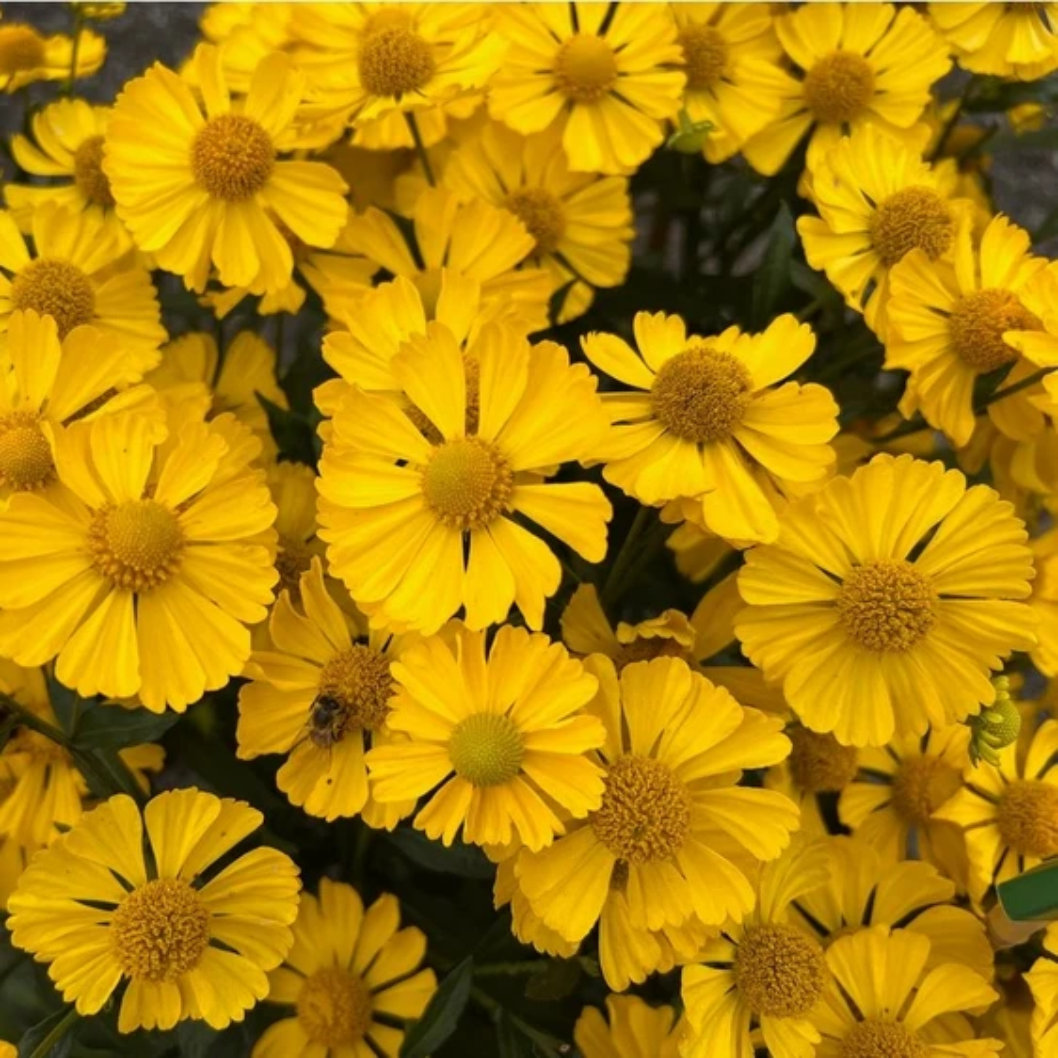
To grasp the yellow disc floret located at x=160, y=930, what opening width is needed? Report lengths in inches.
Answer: 0.7 in.
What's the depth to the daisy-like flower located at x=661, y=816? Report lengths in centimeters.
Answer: 28.7 cm.
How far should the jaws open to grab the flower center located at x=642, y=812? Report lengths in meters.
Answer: 0.018 m.
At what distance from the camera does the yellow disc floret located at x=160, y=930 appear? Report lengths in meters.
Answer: 0.299 m.
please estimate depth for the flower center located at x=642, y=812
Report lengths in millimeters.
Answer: 286 mm.
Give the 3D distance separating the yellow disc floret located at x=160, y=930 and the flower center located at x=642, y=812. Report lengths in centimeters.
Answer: 8.9 cm.
